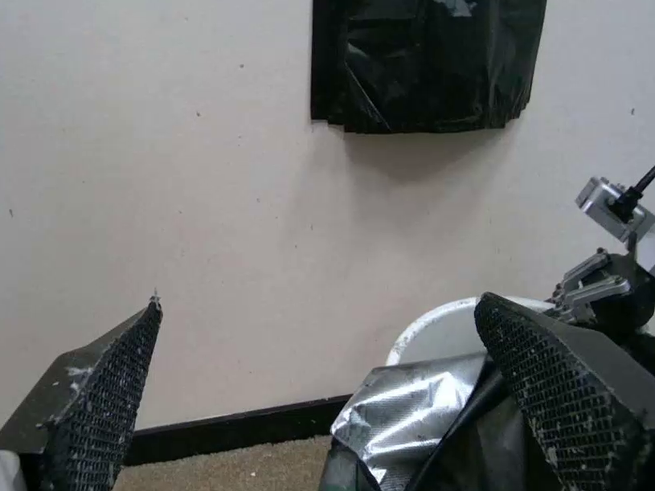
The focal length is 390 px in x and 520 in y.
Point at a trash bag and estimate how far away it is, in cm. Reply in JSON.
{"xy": [412, 57], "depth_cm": 48.3}
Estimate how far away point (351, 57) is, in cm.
49.7
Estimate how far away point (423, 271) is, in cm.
63.0
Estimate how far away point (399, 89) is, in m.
0.501
